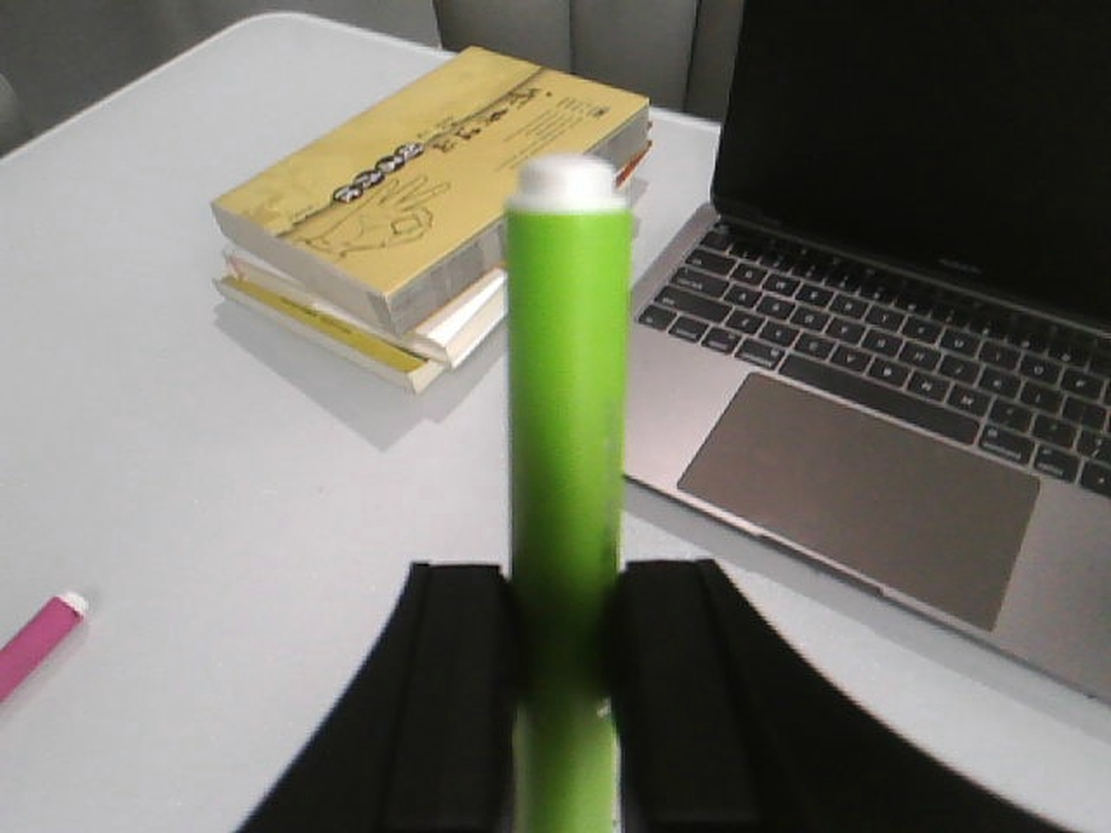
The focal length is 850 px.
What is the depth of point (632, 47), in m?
0.883
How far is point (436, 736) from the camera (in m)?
0.082
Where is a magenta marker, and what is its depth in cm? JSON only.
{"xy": [63, 611], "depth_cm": 35.9}
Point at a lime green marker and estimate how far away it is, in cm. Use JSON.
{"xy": [568, 243], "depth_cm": 8.9}
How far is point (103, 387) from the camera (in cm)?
46.8
